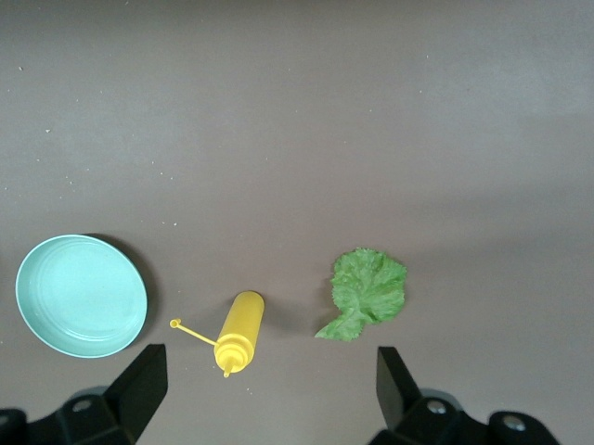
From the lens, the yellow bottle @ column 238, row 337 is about 42 centimetres away.
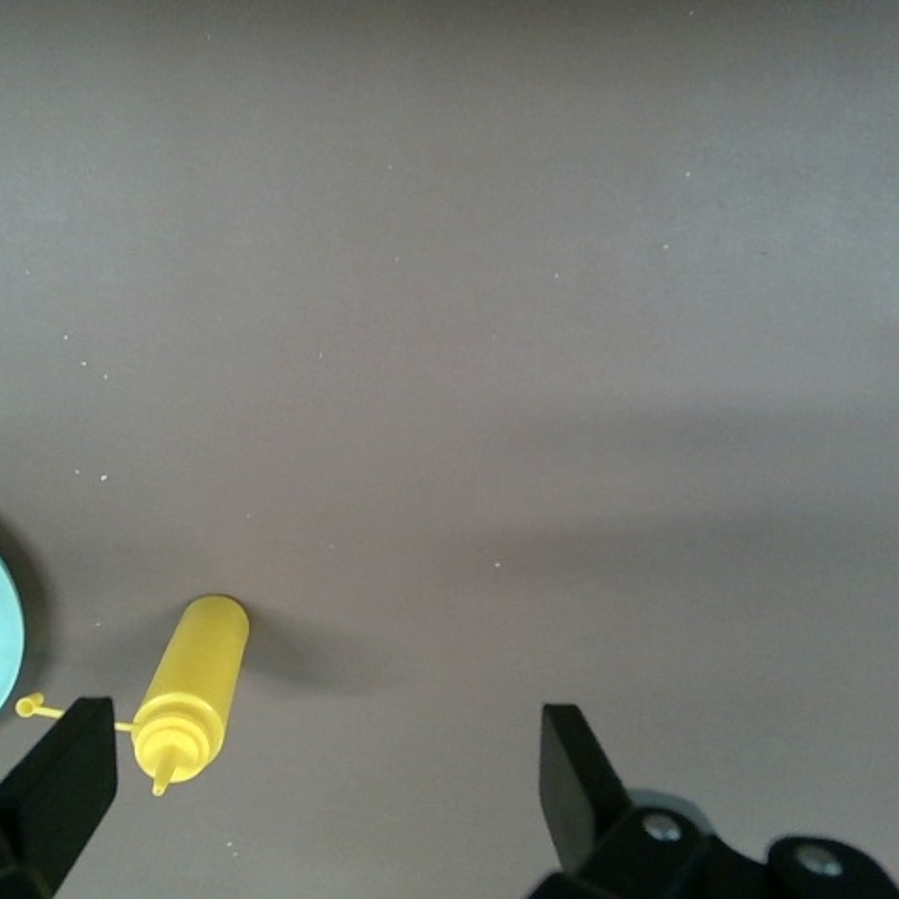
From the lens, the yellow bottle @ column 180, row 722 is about 37 centimetres away.
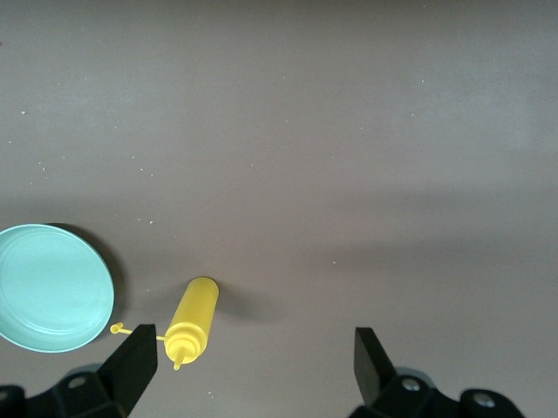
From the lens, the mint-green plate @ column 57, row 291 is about 50 centimetres away.
